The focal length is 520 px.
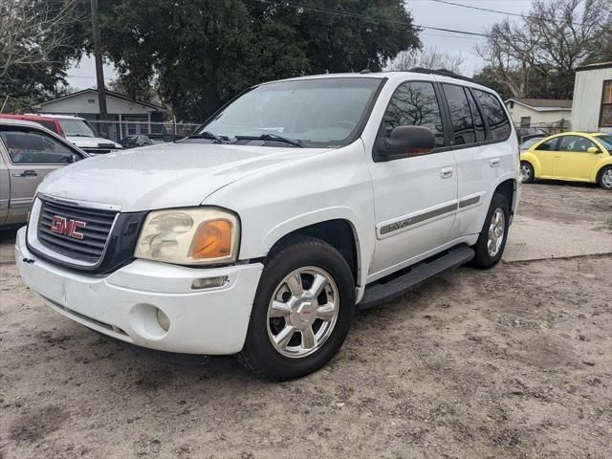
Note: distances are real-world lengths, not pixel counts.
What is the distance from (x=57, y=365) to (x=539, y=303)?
3843mm

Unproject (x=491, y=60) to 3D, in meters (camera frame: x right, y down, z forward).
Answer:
(20.56, -18.75, 57.50)

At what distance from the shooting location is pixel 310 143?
3.40m

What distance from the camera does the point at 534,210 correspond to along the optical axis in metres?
10.0

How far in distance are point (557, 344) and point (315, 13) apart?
27865mm

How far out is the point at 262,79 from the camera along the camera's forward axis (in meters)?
27.3

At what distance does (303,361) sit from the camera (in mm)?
3041

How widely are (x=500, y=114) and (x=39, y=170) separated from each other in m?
5.47

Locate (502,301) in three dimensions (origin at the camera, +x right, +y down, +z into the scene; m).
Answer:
(1.74, 0.64, 4.58)

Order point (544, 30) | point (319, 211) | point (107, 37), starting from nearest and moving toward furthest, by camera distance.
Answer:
point (319, 211) → point (107, 37) → point (544, 30)

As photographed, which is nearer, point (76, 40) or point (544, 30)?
point (76, 40)

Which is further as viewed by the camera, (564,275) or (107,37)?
(107,37)

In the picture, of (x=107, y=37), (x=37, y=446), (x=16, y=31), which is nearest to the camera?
(x=37, y=446)

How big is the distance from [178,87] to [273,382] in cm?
3053

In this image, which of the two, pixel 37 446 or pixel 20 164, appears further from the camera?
pixel 20 164

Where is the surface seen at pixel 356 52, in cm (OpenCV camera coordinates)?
(298, -1053, 3072)

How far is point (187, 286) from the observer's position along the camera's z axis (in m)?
2.45

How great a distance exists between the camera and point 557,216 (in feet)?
30.7

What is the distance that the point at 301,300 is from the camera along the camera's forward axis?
2943 millimetres

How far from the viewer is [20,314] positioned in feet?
13.4

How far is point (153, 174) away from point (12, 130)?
15.1ft

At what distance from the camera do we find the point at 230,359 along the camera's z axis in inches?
117

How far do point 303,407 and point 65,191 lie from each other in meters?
1.79
